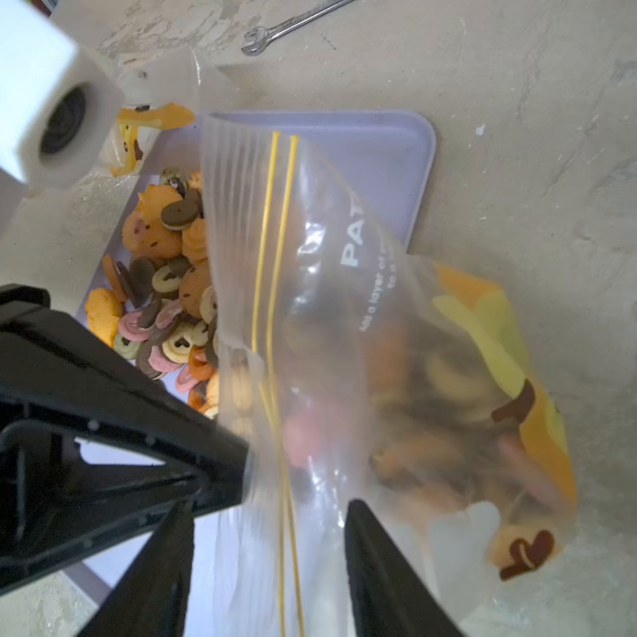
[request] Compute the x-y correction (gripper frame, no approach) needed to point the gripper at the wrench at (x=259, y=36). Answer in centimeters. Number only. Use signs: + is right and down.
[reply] [-1.1, -16.6]
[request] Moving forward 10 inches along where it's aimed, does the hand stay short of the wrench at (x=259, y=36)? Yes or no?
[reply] Yes.
